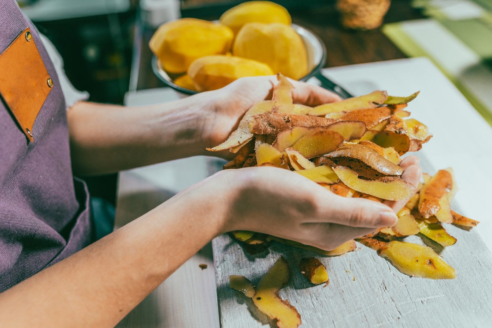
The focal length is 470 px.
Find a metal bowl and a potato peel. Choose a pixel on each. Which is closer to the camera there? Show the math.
Metal bowl: pixel (306, 39), depth ≈ 61.2 cm
Potato peel: pixel (376, 187), depth ≈ 40.5 cm
Compare the depths: 40.5 < 61.2
Closer to the camera: potato peel
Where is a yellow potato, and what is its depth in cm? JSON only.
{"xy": [223, 70], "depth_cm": 55.4}
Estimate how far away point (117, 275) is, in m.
0.377
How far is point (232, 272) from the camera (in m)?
0.430
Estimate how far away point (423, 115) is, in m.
0.596
